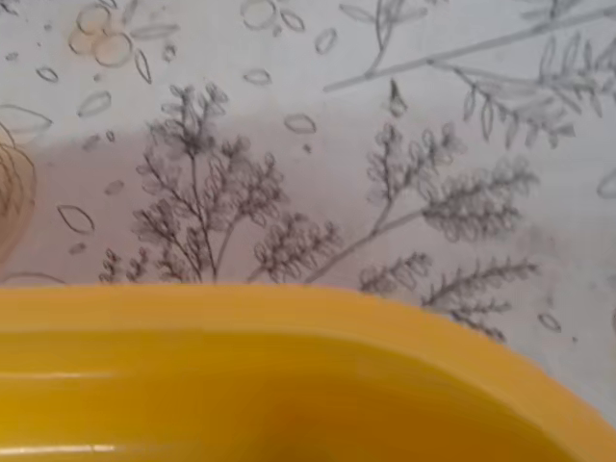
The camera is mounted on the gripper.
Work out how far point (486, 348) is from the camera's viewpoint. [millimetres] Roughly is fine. 80 millimetres
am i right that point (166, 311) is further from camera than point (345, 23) nope
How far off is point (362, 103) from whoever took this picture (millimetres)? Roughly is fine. 161 millimetres
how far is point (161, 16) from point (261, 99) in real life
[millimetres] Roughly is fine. 33 millimetres
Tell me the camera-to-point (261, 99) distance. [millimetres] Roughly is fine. 159 millimetres
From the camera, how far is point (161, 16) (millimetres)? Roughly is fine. 164 millimetres
